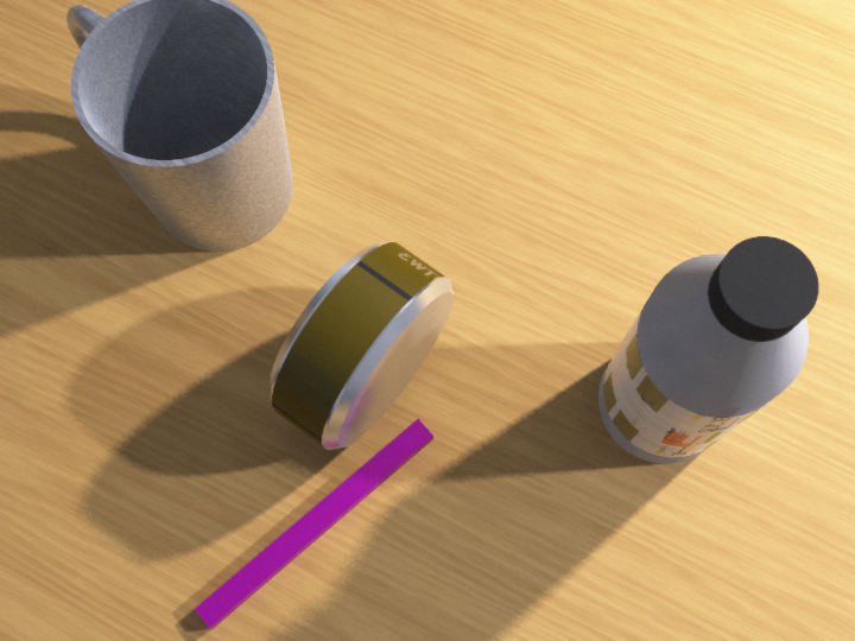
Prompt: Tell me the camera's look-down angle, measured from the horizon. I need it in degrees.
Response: 71

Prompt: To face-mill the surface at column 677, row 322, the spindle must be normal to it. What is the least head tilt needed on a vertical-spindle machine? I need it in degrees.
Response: 63

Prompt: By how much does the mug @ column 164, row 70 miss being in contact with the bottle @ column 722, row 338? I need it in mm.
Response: 161

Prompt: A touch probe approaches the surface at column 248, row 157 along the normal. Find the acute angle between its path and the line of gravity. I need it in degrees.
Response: 87

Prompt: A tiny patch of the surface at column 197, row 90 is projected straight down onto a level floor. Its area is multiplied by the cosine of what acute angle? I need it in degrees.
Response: 86

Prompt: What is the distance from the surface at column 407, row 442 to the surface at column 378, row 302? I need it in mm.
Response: 85

